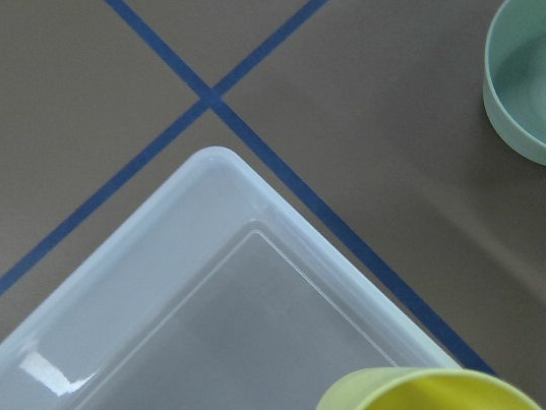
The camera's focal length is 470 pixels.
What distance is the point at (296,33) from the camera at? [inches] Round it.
The camera is 13in from the point at (296,33).
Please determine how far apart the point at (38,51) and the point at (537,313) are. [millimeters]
It comes to 378mm.
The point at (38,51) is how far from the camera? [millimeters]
It's about 355mm away.
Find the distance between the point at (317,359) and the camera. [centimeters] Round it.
27cm, roughly.
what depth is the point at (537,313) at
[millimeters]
The depth is 262mm.
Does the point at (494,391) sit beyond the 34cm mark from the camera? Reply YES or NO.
NO
